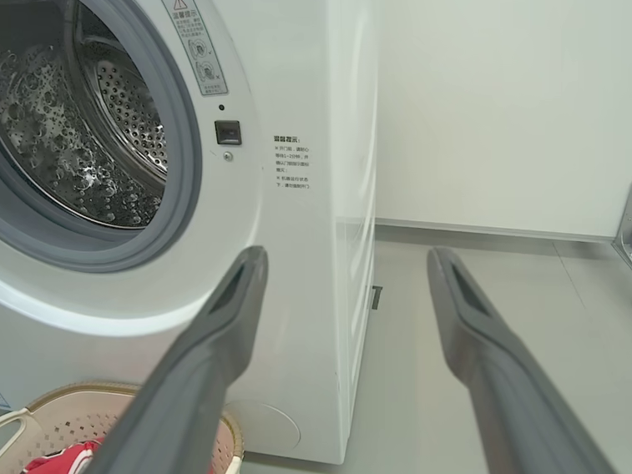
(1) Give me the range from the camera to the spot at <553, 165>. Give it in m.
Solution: 0.884 meters.
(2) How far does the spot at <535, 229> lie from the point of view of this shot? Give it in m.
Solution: 0.964 meters.
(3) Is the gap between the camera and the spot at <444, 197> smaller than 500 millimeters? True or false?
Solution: False.
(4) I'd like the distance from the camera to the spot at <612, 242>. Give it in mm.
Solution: 936 millimeters.
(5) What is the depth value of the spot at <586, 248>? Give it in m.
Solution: 1.041 meters.
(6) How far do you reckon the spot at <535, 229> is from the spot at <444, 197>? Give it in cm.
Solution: 23.2 centimeters.
